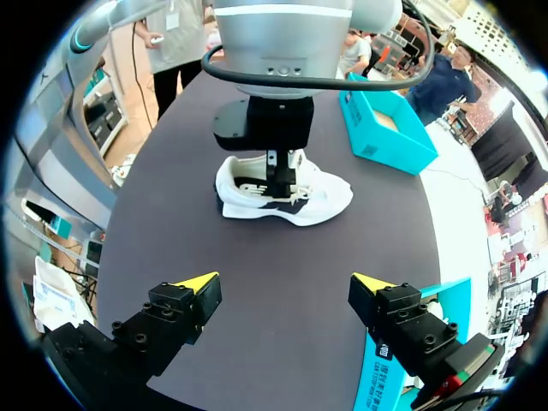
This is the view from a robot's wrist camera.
how far point (311,153) from the shoe at (321,195)
In mm, please. Tell me briefly.
Answer:
roughly 184 millimeters
Range to the shoe at (321,195) in mm? Tell me briefly.
Answer:
344 millimeters from the camera.
Check which of point (288,299) and the teal box at (385,128) is farther from the camera. Tell me briefly.
Answer:
The teal box at (385,128), by depth.
Is point (197,189) nearer to the point the photo was taken from than point (311,153)? (Y/N)
Answer:
Y.
